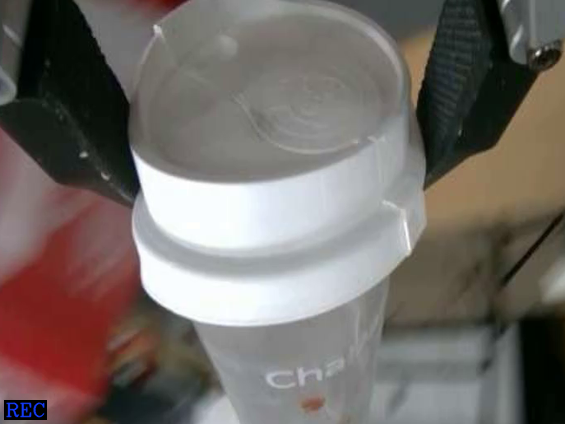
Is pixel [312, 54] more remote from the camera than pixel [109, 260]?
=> No.
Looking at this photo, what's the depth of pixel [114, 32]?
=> 0.338 m.
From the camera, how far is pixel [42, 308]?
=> 0.287 m.
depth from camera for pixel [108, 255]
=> 0.334 m.
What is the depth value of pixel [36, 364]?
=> 0.285 m.
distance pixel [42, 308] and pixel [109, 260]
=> 0.058 m.
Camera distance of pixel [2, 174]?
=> 0.273 m.
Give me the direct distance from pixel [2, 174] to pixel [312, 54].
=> 0.238 m.
